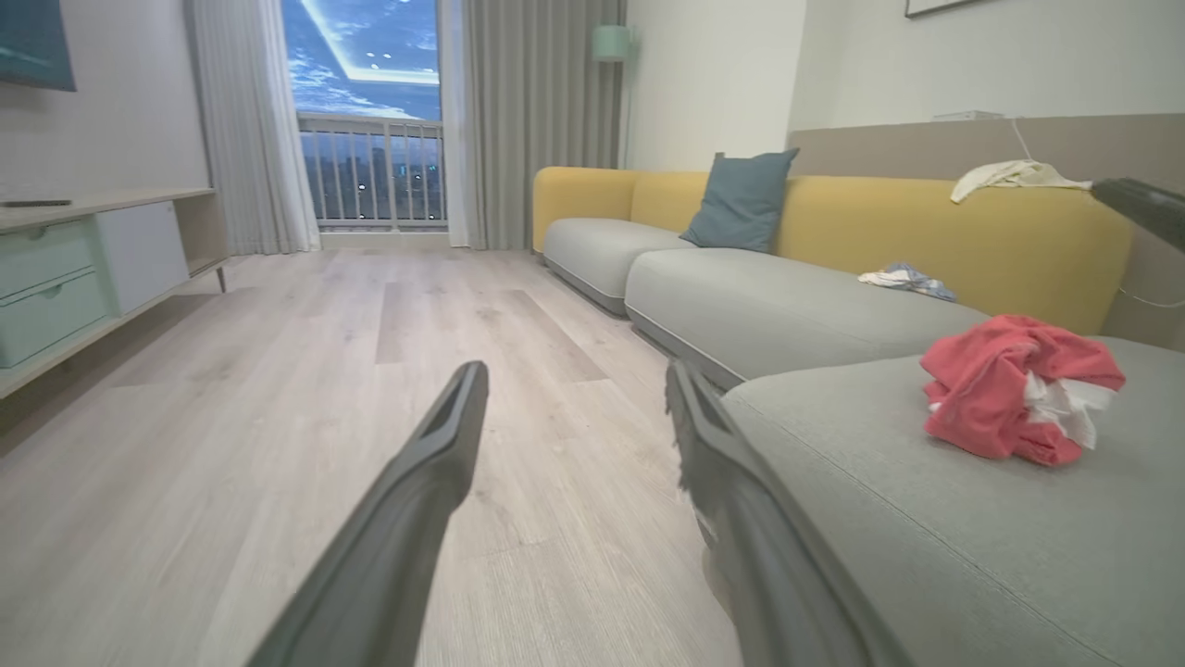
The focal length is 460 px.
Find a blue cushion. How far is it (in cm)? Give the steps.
Position in the image: (742, 200)
Edge pixels: (706, 188), (784, 206)
Apparent span = sqrt((784 - 706)^2 + (206 - 188)^2) = 80 px
Physical span: about 36.9 cm
Distance = focal length * physical span / apparent span = 460 * 36.9 / 80 = 212.2 cm
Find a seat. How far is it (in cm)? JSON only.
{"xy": [879, 482], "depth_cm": 45.9}
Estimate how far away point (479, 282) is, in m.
2.606
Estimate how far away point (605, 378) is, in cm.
147.0
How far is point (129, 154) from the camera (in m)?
1.942
